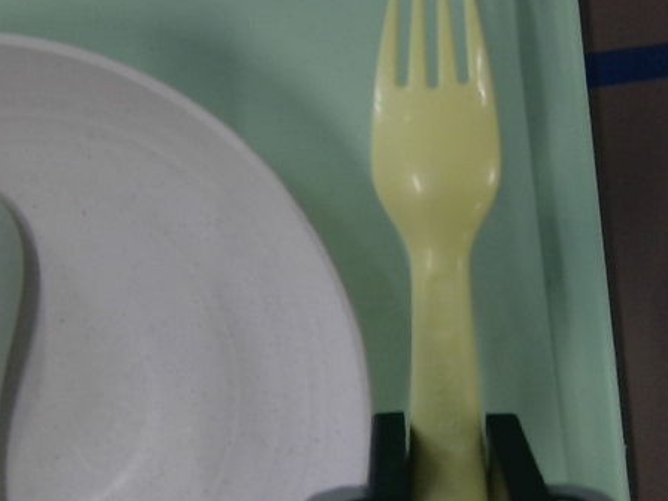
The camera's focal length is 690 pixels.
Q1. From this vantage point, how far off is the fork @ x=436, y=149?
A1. 16.0 cm

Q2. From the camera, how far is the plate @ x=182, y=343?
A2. 20.8 cm

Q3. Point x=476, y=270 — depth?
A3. 20.0 cm

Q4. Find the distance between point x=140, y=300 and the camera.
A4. 20.7 cm

